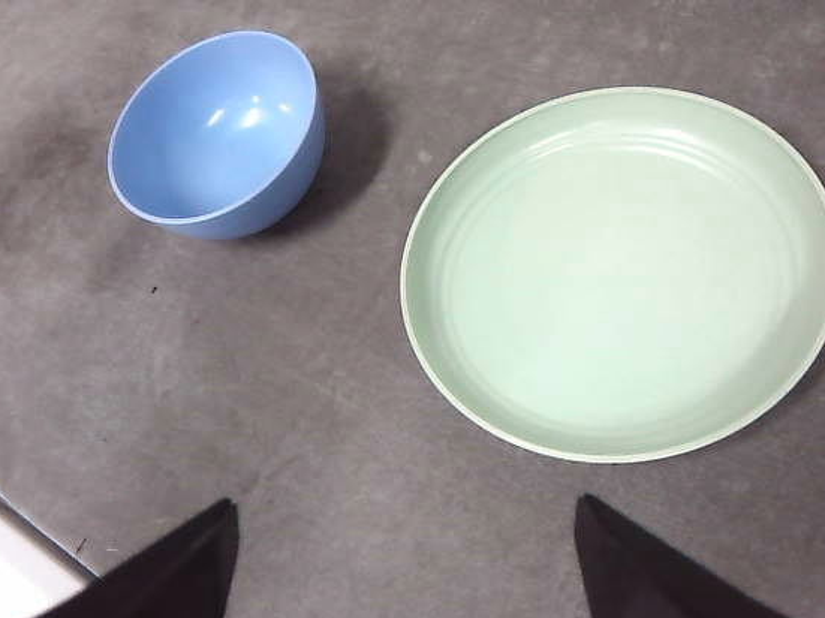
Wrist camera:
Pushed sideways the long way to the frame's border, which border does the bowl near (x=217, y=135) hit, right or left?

Right

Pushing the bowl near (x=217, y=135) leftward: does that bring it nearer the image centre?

No

